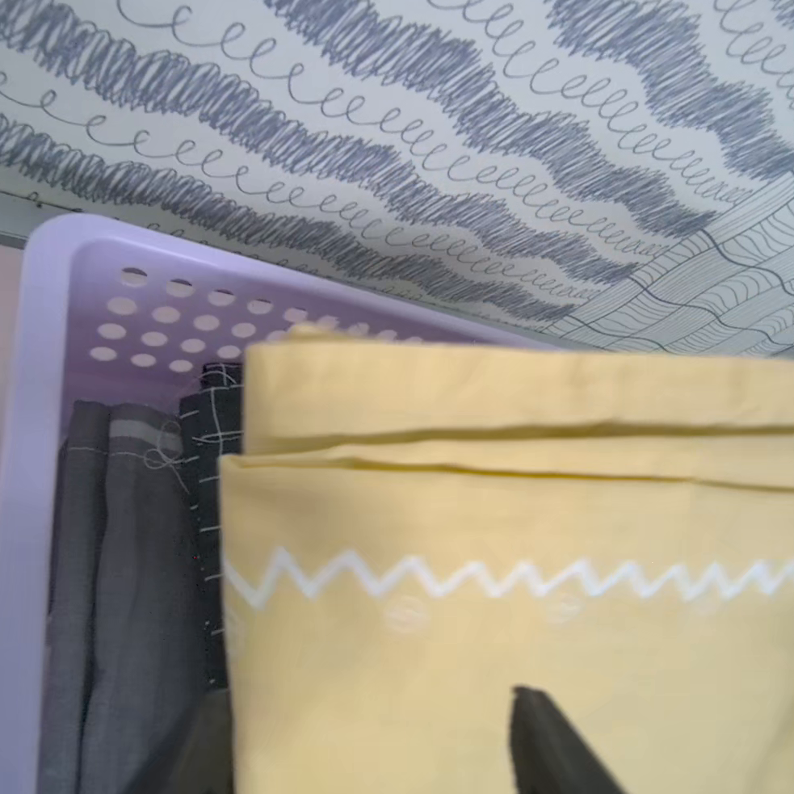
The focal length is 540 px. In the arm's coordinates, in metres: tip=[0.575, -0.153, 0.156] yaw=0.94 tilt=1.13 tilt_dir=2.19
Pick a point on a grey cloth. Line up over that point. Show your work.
Grey cloth: pixel (150, 663)
Spot straight below the gripper: (165, 755)
Offset right in the picture ≈ -0.017 m
Offset up in the picture ≈ 0.022 m
Picture right, in the arm's axes = (cos(yaw), sin(yaw)) = (cos(0.94), sin(0.94)) = (0.590, 0.808)
Picture up, in the arm's axes = (-sin(yaw), cos(yaw)) = (-0.808, 0.590)
Move = offset right × picture right + offset up × picture up = -0.017 × (0.590, 0.808) + 0.022 × (-0.808, 0.590) = (-0.028, -0.001) m
Goal = tip + move = (0.575, -0.153) + (-0.028, -0.001) = (0.547, -0.154) m
Length of the move = √((-0.028)² + (-0.001)²) = 0.028 m
Lined up to begin with (within 0.02 m)? 0.028 ≥ 0.02, so no
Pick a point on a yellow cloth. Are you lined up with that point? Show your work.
Yellow cloth: pixel (646, 535)
Spot straight below the gripper: (165, 755)
Offset right in the picture ≈ 0.075 m
Offset up in the picture ≈ 0.042 m
Picture right, in the arm's axes = (cos(yaw), sin(yaw)) = (cos(0.94), sin(0.94)) = (0.590, 0.808)
Picture up, in the arm's axes = (-sin(yaw), cos(yaw)) = (-0.808, 0.590)
Move = offset right × picture right + offset up × picture up = 0.075 × (0.590, 0.808) + 0.042 × (-0.808, 0.590) = (0.010, 0.085) m
Goal = tip + move = (0.575, -0.153) + (0.010, 0.085) = (0.585, -0.068) m
Length of the move = √(0.010² + 0.085²) = 0.086 m
Lined up (within 0.02 m)? 0.086 ≥ 0.02, so no
